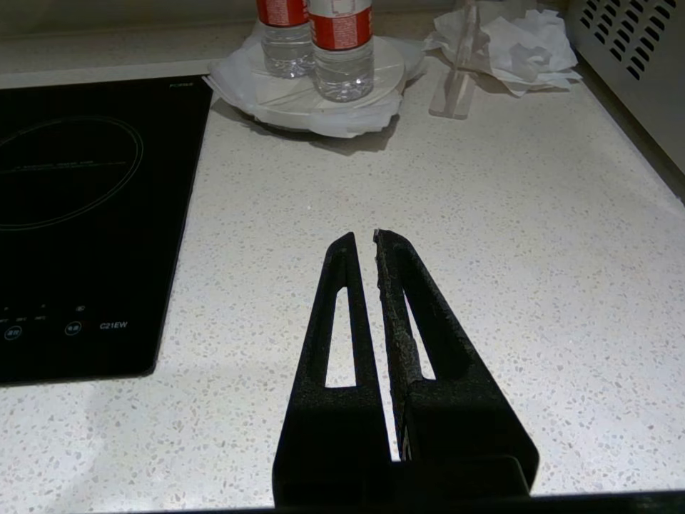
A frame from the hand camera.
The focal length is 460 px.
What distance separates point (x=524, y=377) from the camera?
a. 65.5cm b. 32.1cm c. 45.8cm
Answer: b.
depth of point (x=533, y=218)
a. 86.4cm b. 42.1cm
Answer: b.
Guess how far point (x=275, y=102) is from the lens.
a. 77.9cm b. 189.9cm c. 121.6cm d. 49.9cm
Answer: d.
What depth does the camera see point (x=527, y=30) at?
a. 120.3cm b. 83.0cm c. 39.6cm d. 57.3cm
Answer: d.
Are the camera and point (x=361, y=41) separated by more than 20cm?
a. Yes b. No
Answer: a.
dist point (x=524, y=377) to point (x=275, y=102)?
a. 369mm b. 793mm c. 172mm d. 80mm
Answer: a.
